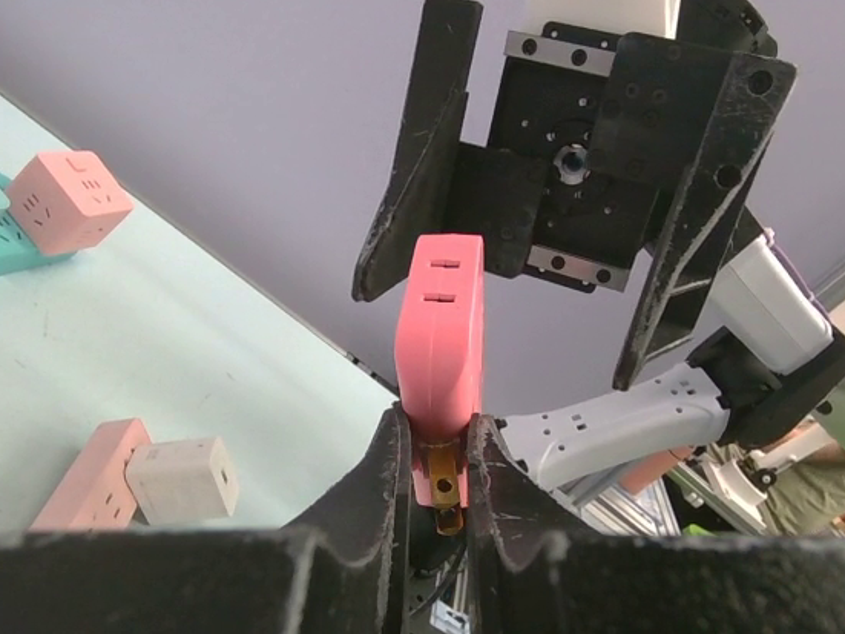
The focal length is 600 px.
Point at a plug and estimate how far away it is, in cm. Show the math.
Pixel: (68, 201)
Edge pixels: (27, 232), (104, 169)
Size in pixels = √((104 − 27)² + (232 − 169)²) = 99 px
Physical size ≈ 7.9 cm
Depth = focal length × physical size ÷ size in pixels = 600 × 7.9 ÷ 99 = 47.9 cm
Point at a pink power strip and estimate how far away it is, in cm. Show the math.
Pixel: (92, 498)
Edge pixels: (71, 465), (136, 508)
Size in pixels = √((136 − 71)² + (508 − 465)²) = 78 px
Physical size ≈ 4.8 cm
Depth = focal length × physical size ÷ size in pixels = 600 × 4.8 ÷ 78 = 36.9 cm
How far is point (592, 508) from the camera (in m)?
0.886
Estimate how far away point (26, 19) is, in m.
0.676
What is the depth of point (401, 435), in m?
0.127
